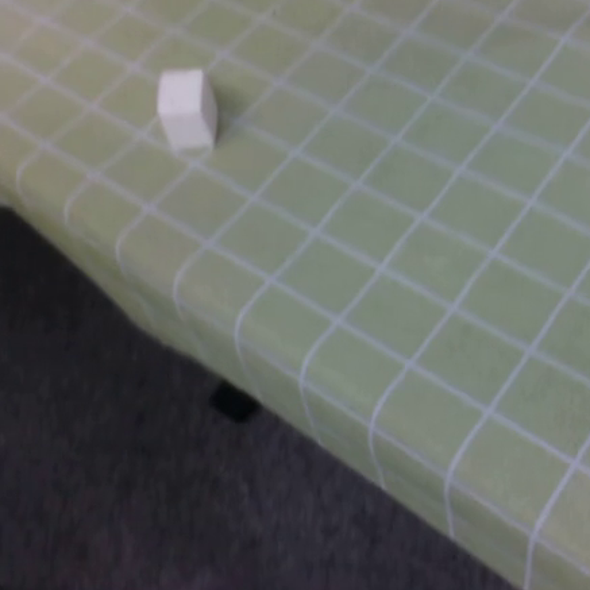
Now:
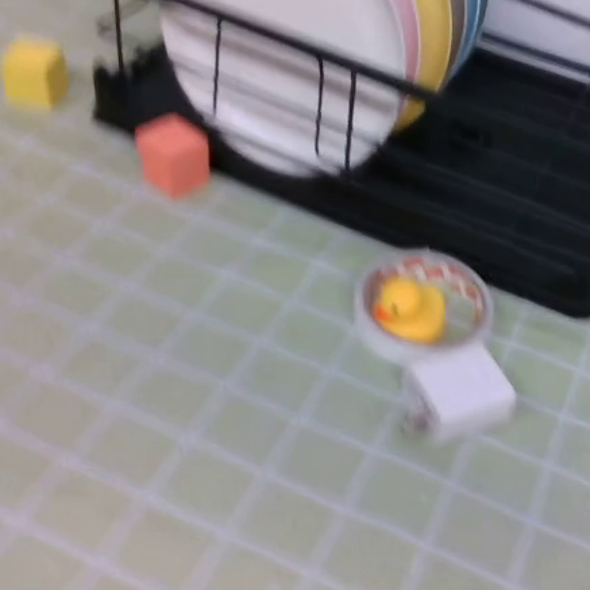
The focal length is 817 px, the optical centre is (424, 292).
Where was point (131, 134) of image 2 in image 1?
out of view
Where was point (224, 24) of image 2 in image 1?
out of view
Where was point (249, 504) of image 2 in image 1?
out of view
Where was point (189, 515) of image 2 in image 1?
[535, 274]
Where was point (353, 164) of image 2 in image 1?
out of view
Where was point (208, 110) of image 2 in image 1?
out of view
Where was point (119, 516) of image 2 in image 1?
[472, 270]
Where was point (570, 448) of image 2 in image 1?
out of view
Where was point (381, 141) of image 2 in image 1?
out of view
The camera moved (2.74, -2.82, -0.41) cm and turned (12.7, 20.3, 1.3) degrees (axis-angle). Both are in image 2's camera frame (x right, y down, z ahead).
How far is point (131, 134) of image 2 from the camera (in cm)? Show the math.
Match in image 1: out of view, so can't triangulate
Estimated depth ≈ 61.5 cm
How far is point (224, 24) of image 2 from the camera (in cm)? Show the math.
Match in image 1: out of view, so can't triangulate
Estimated depth ≈ 57.7 cm
